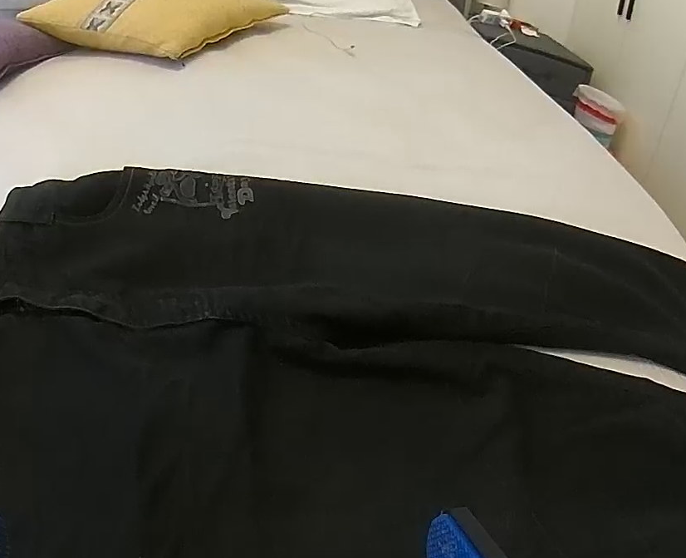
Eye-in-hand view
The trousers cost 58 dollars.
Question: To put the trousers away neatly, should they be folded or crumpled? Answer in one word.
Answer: Folded

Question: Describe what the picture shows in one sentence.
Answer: A pair of black trousers with a grey printed design lies on a bed with a pale sheet, with cushions at the far end and a dark bedside table in the background.

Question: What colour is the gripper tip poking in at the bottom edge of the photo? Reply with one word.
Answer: Blue

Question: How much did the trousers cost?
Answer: 58 dollars

Question: How far away from the viewer does the yellow cushion at [158, 17] sit? Roughly is fine.
Answer: 0.92 m

